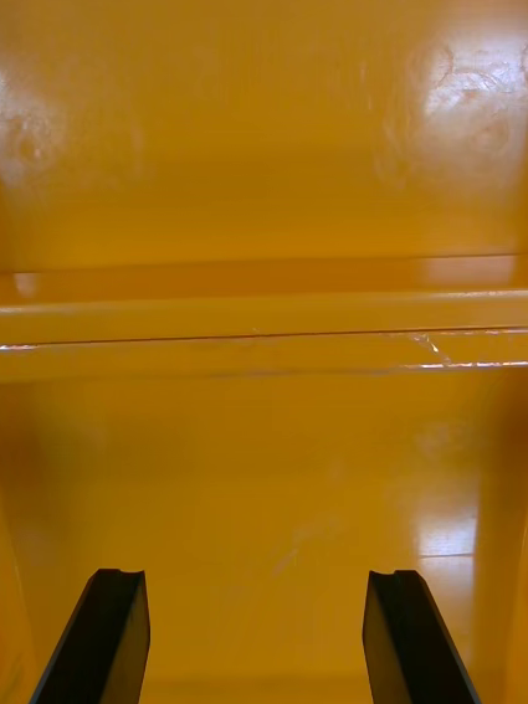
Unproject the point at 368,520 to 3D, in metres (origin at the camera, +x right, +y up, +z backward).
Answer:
(0.060, -0.097, -0.284)

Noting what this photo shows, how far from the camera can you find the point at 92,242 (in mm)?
235

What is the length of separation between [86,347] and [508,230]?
201 mm

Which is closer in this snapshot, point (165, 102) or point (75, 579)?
point (165, 102)

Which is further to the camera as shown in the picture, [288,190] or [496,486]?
[496,486]

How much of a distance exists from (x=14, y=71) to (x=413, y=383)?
0.788ft

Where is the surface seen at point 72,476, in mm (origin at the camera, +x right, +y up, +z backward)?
(-107, -69, -272)

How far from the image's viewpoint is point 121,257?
23.7cm

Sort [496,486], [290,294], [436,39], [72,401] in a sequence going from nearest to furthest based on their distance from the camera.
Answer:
[290,294], [436,39], [72,401], [496,486]

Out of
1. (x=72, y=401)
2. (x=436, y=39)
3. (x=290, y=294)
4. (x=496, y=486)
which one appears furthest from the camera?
(x=496, y=486)

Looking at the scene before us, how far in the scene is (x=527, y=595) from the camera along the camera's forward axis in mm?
290

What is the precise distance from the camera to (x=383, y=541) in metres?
0.288

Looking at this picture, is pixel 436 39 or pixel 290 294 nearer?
pixel 290 294

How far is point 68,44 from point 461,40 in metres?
0.171

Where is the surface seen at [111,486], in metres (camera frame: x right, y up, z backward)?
(-0.086, -0.075, -0.274)

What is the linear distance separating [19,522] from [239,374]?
0.601 ft

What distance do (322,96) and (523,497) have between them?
0.242 m

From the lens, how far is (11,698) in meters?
0.281

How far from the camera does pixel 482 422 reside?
267 mm

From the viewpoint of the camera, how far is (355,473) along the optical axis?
274mm

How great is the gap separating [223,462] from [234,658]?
14.2 cm

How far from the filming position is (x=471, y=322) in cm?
18.4

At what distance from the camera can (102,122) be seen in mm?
219
